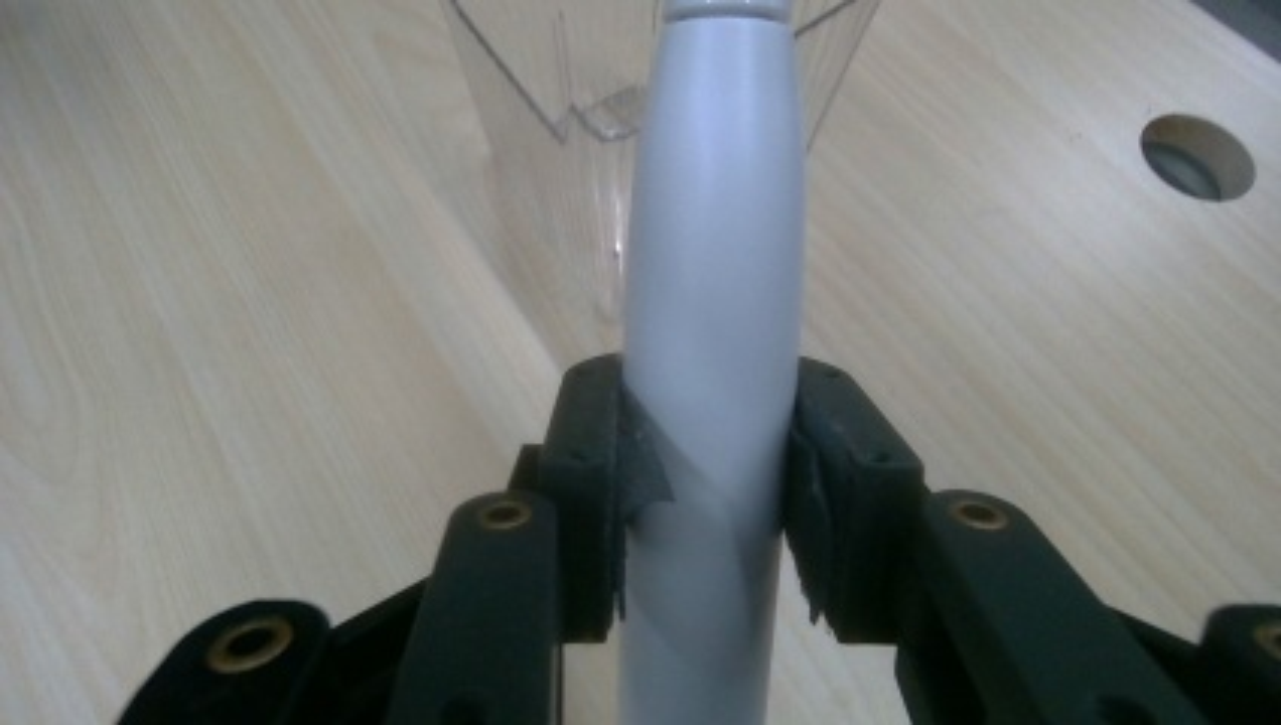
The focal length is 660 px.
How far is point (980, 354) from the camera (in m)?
0.249
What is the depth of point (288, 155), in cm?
27.7
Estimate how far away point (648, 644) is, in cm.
8.6
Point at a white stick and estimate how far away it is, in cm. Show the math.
Pixel: (717, 203)
Opposite edges: (625, 361), (794, 363)
Size in pixels = sqrt((794 - 625)**2 + (363 - 361)**2) = 169 px
Physical size ~ 2.1 cm
Distance = focal length * physical size / size in pixels = 660 * 2.1 / 169 = 8.2 cm
